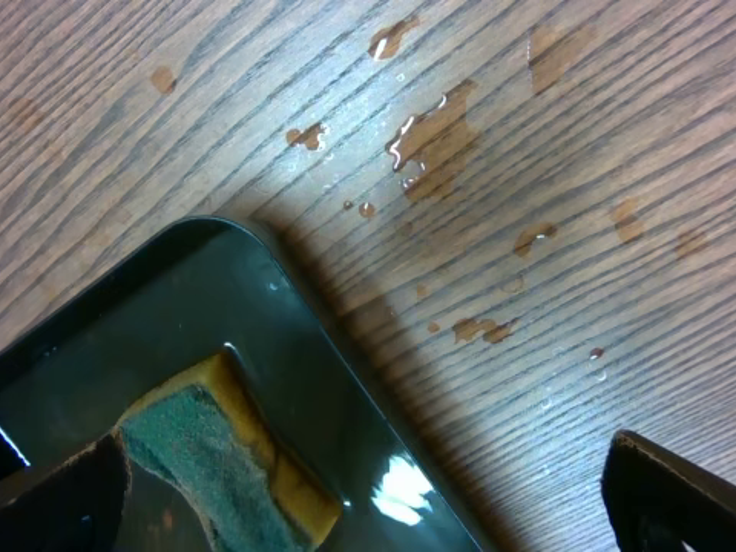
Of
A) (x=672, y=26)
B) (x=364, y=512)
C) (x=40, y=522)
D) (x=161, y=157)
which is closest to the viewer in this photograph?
(x=40, y=522)

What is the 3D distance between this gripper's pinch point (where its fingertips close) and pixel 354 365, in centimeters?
11.7

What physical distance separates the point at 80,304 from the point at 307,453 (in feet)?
0.378

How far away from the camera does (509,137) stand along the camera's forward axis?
18.7 centimetres

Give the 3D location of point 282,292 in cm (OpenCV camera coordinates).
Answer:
(-3.6, 0.7, 20.8)

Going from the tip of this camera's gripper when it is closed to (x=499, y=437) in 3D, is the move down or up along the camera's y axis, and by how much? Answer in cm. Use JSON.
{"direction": "down", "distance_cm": 3.7}

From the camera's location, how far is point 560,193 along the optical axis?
0.191m

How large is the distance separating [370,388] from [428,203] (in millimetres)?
81

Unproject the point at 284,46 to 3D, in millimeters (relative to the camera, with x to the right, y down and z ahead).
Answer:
(-31, -86, 185)

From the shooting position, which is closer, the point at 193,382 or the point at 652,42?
the point at 652,42

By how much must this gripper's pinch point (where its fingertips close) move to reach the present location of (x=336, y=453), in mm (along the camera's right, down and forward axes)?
(-13, 46, 130)

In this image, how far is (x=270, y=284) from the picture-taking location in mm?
207

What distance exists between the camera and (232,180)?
7.90 inches

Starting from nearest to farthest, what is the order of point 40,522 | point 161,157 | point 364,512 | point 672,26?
1. point 40,522
2. point 672,26
3. point 161,157
4. point 364,512

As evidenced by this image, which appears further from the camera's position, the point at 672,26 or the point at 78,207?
the point at 78,207

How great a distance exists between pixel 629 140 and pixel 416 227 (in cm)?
8.5

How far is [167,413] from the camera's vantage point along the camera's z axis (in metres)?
0.198

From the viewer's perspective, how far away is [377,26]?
181 mm

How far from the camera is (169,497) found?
23.8 cm

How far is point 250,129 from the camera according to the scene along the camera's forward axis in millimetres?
195

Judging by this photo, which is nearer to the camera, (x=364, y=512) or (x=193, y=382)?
(x=193, y=382)

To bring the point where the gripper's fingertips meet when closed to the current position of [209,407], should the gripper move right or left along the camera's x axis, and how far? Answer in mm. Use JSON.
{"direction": "left", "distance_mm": 63}

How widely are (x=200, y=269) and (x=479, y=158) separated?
0.122 metres

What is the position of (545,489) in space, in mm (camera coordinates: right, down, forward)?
(80, 97, 225)

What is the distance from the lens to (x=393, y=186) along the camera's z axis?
0.195m

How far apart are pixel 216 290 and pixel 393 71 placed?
113mm

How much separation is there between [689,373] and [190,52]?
0.237 metres
